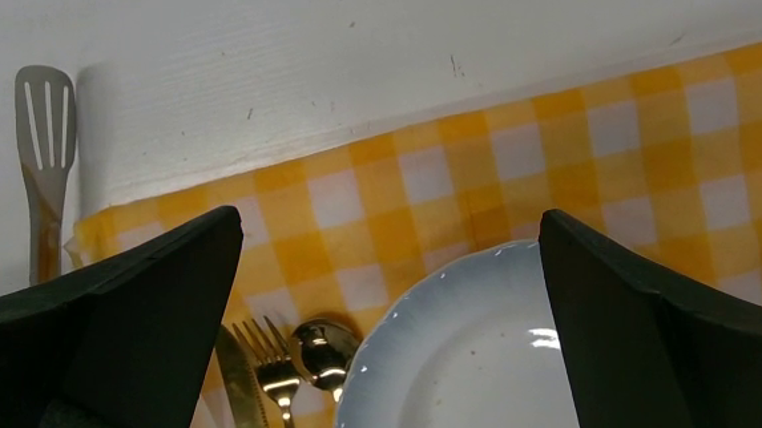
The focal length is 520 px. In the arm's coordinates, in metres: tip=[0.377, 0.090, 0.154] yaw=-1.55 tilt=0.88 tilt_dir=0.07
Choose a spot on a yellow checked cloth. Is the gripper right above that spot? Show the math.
Yellow checked cloth: at (690, 160)
Going straight down, the gripper lands at: (411, 192)
Error right in the image ≈ 0.144 m
Error up in the image ≈ 0.017 m
Image right, in the arm's axes = (cos(yaw), sin(yaw)) = (cos(-1.55), sin(-1.55)) = (0.021, -1.000)
Image up, in the arm's axes = (-sin(yaw), cos(yaw)) = (1.000, 0.021)
Move = error right × image right + error up × image up = 0.144 × (0.021, -1.000) + 0.017 × (1.000, 0.021) = (0.020, -0.144) m
New position = tip + move = (0.377, 0.090) + (0.020, -0.144) = (0.397, -0.054) m
Distance to move = √(0.020² + (-0.144)²) = 0.145 m
Lined up (within 0.02 m)? 0.145 ≥ 0.02, so no
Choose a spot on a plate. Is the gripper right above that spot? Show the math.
Plate: at (459, 390)
Going straight down, the gripper lands at: (411, 192)
Error right in the image ≈ 0.026 m
Error up in the image ≈ -0.106 m
Image right, in the arm's axes = (cos(yaw), sin(yaw)) = (cos(-1.55), sin(-1.55)) = (0.021, -1.000)
Image up, in the arm's axes = (-sin(yaw), cos(yaw)) = (1.000, 0.021)
Move = error right × image right + error up × image up = 0.026 × (0.021, -1.000) + (-0.106) × (1.000, 0.021) = (-0.105, -0.028) m
New position = tip + move = (0.377, 0.090) + (-0.105, -0.028) = (0.272, 0.062) m
Distance to move = √((-0.105)² + (-0.028)²) = 0.109 m
Lined up (within 0.02 m)? 0.109 ≥ 0.02, so no
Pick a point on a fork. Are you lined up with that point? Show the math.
Fork: at (279, 379)
Going straight down, the gripper lands at: (411, 192)
Error right in the image ≈ -0.071 m
Error up in the image ≈ -0.103 m
Image right, in the arm's axes = (cos(yaw), sin(yaw)) = (cos(-1.55), sin(-1.55)) = (0.021, -1.000)
Image up, in the arm's axes = (-sin(yaw), cos(yaw)) = (1.000, 0.021)
Move = error right × image right + error up × image up = -0.071 × (0.021, -1.000) + (-0.103) × (1.000, 0.021) = (-0.104, 0.069) m
New position = tip + move = (0.377, 0.090) + (-0.104, 0.069) = (0.273, 0.159) m
Distance to move = √((-0.104)² + 0.069²) = 0.125 m
Lined up (within 0.02 m)? 0.125 ≥ 0.02, so no
